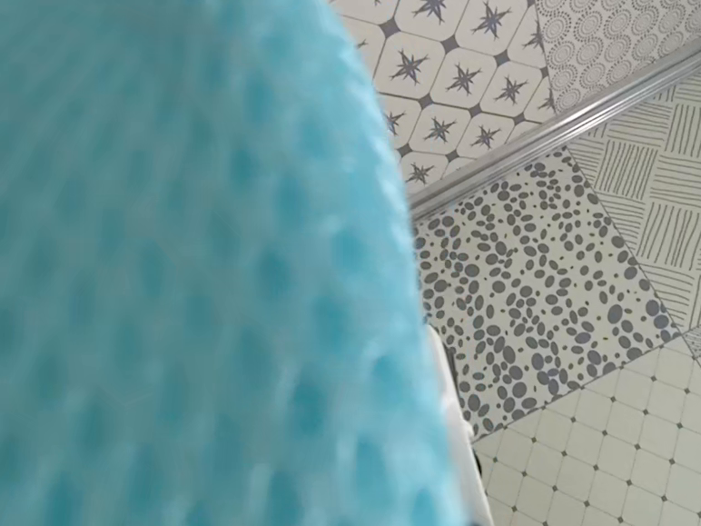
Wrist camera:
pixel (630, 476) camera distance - 71.3 cm
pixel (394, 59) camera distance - 70.7 cm
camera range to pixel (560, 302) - 81.8 cm
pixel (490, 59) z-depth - 75.2 cm
